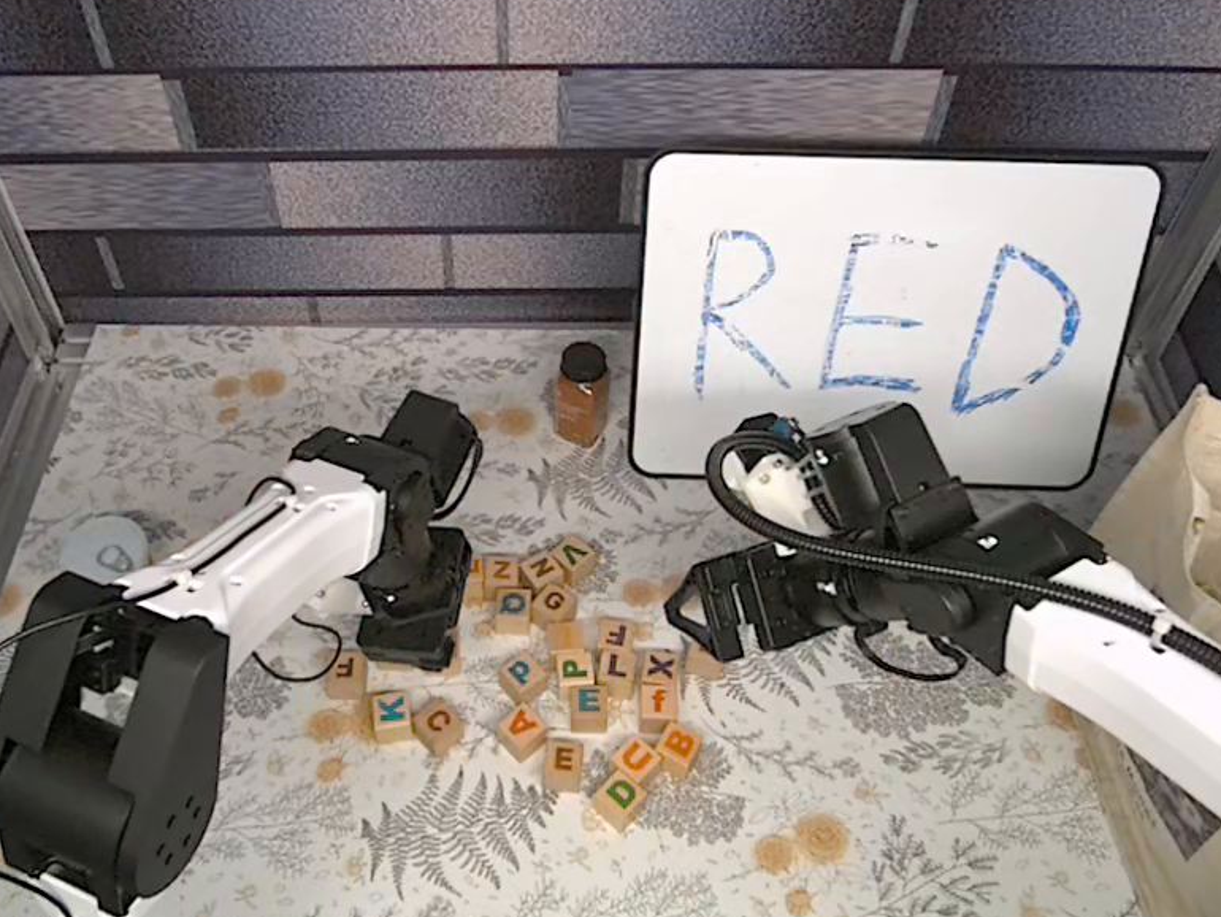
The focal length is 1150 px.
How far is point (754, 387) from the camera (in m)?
1.01
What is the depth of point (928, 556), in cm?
60.5
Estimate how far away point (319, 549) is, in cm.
64.2
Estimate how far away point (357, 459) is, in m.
0.69
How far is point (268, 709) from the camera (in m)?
0.96
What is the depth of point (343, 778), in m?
0.93
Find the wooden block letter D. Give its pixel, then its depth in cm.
(617, 800), 88.2 cm
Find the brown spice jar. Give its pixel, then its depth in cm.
(584, 391), 107.9 cm
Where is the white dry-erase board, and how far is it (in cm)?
(1002, 297), 96.6 cm
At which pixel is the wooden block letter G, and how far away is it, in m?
(438, 724), 0.921 m
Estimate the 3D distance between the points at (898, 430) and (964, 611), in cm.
11.2
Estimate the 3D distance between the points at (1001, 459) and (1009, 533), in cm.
44.5
